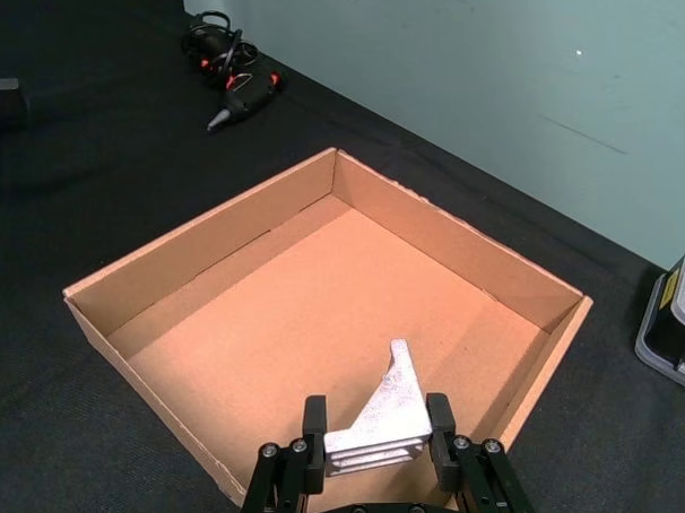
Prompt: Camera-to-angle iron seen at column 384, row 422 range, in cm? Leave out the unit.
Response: 14.5

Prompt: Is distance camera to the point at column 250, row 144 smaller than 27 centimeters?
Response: no

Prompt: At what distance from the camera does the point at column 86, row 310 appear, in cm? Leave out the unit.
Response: 22.2

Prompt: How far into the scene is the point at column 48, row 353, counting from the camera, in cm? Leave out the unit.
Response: 23.2

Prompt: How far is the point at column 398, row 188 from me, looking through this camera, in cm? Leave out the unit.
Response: 30.4

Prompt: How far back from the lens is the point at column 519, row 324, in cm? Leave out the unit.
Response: 28.1

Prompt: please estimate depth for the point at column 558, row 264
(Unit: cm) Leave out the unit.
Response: 32.8

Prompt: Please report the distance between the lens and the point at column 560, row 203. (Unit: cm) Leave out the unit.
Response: 65.1

